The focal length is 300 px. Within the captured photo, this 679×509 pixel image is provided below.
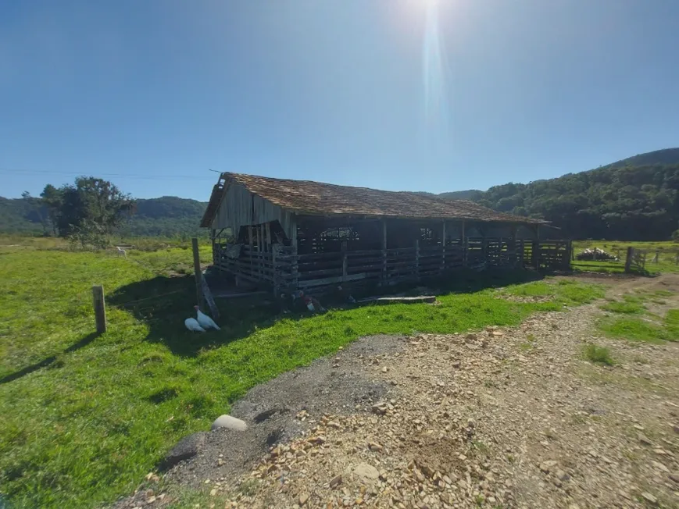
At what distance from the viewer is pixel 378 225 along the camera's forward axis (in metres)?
15.9

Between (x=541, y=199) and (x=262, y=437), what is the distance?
72.1 metres

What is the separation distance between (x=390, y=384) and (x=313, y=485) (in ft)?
7.07

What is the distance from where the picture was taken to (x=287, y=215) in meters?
10.9

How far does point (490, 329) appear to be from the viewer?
756cm

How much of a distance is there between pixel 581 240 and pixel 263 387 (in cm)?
5496

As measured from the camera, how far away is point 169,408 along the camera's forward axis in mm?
4528

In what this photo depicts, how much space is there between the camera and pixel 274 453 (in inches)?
135

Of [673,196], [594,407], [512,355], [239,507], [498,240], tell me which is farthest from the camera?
[673,196]

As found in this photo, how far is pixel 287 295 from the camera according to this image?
432 inches

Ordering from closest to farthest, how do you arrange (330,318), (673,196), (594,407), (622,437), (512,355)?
(622,437) < (594,407) < (512,355) < (330,318) < (673,196)

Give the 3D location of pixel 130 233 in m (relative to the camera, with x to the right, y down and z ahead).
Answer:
(-52.89, -5.24, 76.00)

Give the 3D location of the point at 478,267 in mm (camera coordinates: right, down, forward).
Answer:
(8368, 778, 18057)

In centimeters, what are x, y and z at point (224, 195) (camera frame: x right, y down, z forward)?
(-618, -317, 1613)

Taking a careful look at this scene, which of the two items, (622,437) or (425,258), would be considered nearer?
(622,437)

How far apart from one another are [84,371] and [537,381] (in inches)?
326

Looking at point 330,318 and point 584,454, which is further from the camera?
point 330,318

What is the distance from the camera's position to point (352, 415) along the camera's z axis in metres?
4.08

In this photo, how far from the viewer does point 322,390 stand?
4781mm

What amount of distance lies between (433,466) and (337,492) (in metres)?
1.03

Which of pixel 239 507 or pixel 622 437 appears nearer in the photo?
pixel 239 507

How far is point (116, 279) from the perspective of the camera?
48.4 feet

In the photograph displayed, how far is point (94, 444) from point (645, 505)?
19.4ft
